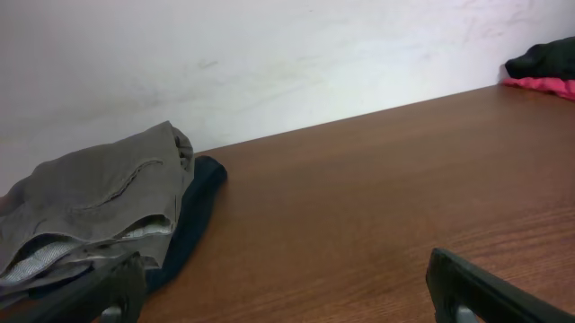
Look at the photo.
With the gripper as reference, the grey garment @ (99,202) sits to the left.
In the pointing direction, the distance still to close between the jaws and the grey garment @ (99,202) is twenty-three centimetres.
